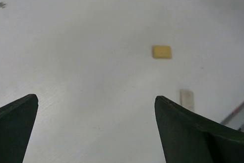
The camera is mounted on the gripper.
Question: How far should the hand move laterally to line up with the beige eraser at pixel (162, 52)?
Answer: Right: 0.117m.

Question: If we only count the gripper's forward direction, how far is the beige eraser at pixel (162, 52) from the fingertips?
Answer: Approx. 0.184m.

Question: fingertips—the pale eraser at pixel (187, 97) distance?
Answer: Approx. 0.250m.

